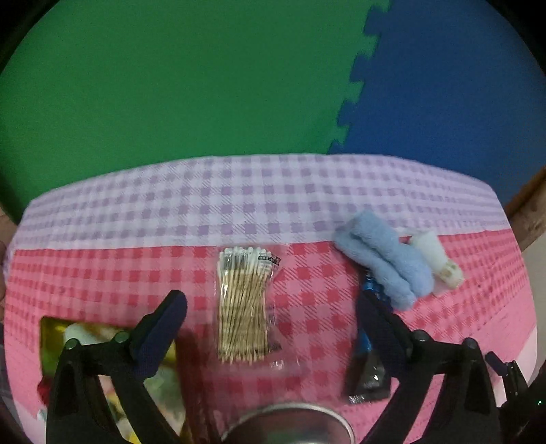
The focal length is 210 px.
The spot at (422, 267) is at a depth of 166 millimeters.
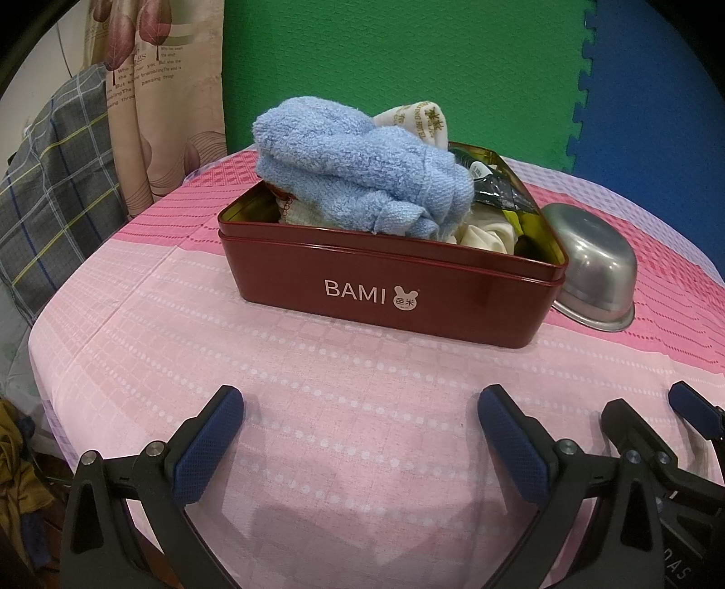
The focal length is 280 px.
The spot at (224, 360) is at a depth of 121 millimeters.
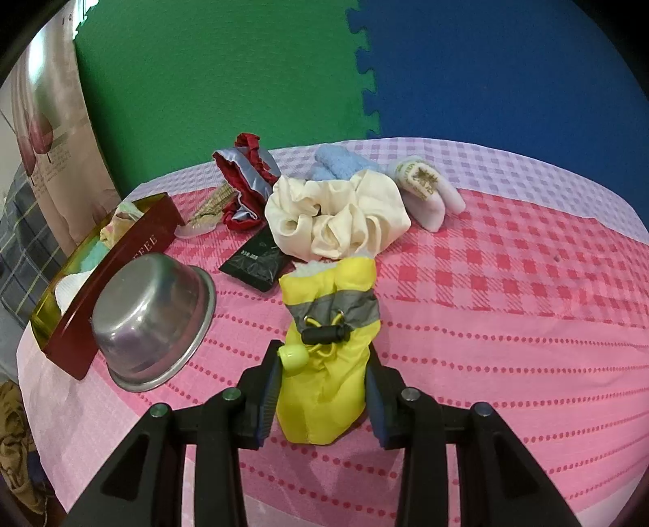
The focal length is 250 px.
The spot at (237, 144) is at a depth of 232 millimeters.
